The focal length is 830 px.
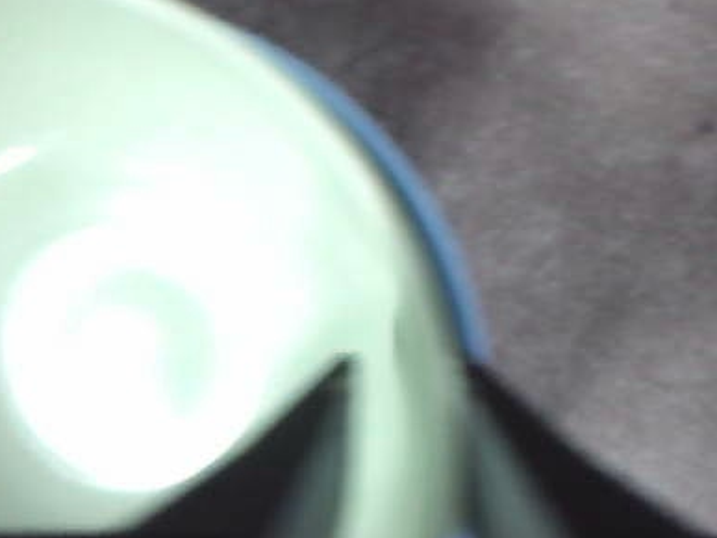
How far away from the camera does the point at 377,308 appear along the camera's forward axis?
6.16 inches

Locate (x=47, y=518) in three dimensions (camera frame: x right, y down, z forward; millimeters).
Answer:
(-65, 52, 184)

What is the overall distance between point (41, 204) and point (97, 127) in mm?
24

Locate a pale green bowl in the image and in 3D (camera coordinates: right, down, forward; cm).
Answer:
(117,273), at (-5.2, 0.1, 18.5)

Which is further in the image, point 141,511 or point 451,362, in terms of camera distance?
point 141,511

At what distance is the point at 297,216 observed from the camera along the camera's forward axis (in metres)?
0.168

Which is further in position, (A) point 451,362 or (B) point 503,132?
(B) point 503,132

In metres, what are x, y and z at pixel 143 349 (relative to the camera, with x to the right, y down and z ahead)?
(-0.047, 0.017, 0.187)

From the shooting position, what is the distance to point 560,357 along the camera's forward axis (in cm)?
18.4

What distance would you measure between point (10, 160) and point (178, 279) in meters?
0.041

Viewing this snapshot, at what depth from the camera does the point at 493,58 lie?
0.181 metres

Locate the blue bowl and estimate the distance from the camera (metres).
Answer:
(440, 253), 0.135 metres

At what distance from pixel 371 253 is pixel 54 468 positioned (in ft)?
0.292

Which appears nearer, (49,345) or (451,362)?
(451,362)

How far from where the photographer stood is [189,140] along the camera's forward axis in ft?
0.548

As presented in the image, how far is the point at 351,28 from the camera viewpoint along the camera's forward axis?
0.186m

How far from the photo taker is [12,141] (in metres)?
0.169

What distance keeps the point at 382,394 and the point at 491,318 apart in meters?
0.040

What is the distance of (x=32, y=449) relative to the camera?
18.7 cm
